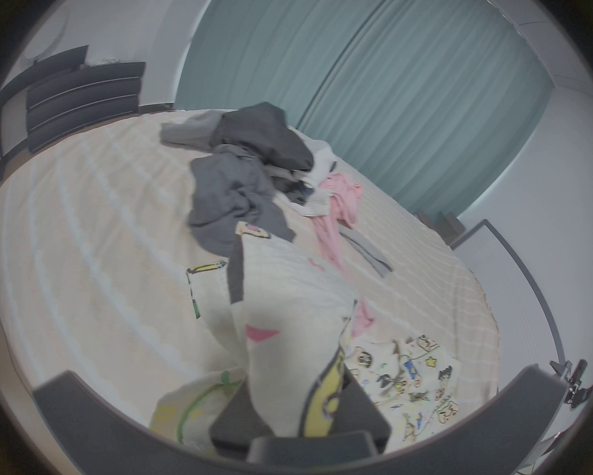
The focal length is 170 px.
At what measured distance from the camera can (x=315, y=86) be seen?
1032 mm

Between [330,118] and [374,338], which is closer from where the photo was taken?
[374,338]

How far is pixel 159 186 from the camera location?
0.245 metres

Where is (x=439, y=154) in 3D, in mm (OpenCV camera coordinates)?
(1184, -695, 1013)

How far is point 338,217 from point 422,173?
52.09 inches

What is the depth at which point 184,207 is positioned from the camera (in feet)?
0.798

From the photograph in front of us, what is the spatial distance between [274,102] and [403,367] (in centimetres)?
173.0

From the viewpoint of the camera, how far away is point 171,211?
0.227m

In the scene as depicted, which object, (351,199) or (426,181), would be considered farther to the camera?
(426,181)

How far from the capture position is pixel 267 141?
263mm

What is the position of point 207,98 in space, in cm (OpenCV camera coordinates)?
(-89.3, -139.3, 124.6)

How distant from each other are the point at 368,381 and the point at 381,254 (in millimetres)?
328

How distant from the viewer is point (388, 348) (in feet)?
0.746

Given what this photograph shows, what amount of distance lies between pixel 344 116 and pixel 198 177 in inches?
54.52

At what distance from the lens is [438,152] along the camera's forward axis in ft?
3.312

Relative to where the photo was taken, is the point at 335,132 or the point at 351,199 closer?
the point at 351,199

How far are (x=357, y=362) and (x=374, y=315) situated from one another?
111 millimetres

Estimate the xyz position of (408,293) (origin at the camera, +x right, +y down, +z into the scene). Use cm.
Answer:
(31.7, 15.9, 40.3)

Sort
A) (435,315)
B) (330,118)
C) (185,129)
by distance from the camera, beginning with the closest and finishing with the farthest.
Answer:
(185,129), (435,315), (330,118)

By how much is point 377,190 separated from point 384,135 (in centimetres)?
54.6

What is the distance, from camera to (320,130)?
1239 millimetres

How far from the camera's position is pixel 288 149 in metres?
0.294

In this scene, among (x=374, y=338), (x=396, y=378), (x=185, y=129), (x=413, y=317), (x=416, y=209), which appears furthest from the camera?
(x=416, y=209)
